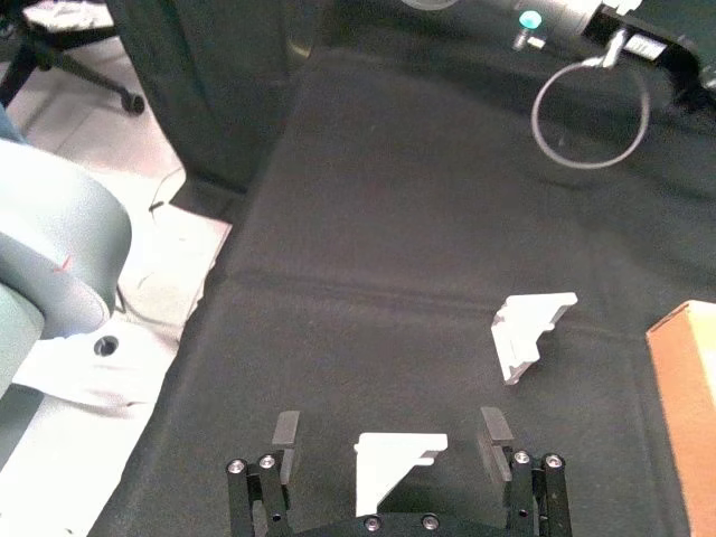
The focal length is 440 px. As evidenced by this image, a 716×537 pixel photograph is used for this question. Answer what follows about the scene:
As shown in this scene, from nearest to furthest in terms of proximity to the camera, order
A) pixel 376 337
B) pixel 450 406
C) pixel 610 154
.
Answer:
1. pixel 450 406
2. pixel 376 337
3. pixel 610 154

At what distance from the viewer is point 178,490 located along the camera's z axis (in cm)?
21.0

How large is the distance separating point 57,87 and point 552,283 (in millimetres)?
1761

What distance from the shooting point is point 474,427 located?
0.238 m

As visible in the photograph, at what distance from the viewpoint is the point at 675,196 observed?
13.83 inches

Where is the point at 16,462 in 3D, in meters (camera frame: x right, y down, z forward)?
(-0.374, 0.212, 0.479)

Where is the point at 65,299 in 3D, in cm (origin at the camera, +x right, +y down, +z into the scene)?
(-18.9, 1.9, 28.3)

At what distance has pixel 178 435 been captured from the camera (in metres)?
0.223

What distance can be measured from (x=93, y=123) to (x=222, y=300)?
56.72 inches

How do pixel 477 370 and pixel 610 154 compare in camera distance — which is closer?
pixel 477 370

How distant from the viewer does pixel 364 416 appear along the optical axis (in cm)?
23.7

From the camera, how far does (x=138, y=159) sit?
132.2 cm

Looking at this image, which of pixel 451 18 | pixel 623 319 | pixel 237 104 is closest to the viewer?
pixel 623 319

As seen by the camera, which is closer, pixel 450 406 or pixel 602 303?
pixel 450 406

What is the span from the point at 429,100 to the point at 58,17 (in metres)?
1.546

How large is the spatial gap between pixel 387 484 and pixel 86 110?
1.650 metres

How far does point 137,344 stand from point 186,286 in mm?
403

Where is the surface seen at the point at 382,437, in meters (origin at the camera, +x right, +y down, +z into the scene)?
(0.011, 0.075, 0.196)

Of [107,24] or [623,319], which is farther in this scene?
[107,24]

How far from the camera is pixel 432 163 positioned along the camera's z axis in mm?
350

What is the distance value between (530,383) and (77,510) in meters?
0.479

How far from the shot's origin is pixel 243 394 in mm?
238

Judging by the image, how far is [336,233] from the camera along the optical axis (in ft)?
0.998
